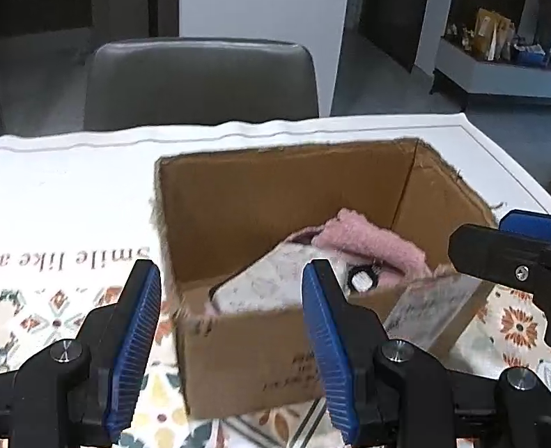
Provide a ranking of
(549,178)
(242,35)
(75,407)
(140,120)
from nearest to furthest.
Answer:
1. (75,407)
2. (140,120)
3. (242,35)
4. (549,178)

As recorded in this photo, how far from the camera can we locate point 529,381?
0.242ft

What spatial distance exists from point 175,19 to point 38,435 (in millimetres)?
1418

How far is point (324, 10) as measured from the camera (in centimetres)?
136.4

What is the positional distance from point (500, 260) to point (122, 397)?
0.422 ft

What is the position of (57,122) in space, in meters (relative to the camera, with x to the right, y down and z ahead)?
(-1.080, -0.485, 1.886)

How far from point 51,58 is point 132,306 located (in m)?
2.969

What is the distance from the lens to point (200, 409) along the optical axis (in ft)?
0.955

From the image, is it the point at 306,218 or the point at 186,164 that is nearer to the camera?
the point at 186,164

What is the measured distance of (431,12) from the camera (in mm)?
2474

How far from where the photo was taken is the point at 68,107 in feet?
6.536

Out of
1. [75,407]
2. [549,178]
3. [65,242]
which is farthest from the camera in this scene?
[549,178]

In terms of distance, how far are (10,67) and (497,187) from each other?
9.427 feet

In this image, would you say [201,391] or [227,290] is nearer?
[201,391]

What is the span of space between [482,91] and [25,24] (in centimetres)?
329.0

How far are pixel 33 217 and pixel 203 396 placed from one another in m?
0.319

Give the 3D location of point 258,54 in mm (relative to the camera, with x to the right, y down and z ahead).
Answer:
(-24, -267, 641)

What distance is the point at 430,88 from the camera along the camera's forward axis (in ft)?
8.621

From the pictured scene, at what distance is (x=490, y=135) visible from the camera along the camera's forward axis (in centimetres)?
223.7

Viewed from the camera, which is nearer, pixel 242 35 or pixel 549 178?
pixel 242 35

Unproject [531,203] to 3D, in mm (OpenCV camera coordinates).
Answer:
(392, -17, 572)

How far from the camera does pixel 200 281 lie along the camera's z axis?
403 mm

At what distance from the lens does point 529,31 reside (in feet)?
7.987
